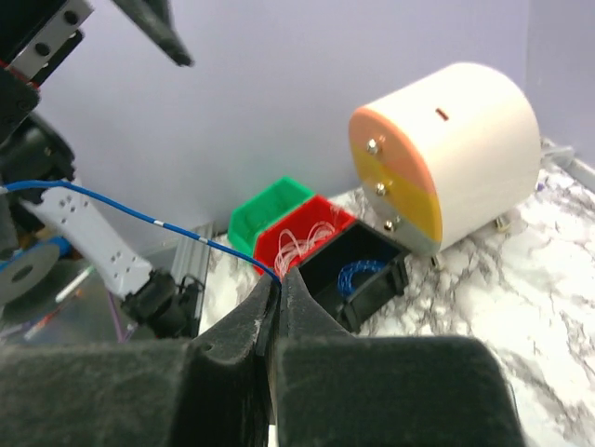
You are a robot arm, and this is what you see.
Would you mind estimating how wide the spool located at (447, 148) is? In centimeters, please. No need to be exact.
27 cm wide.
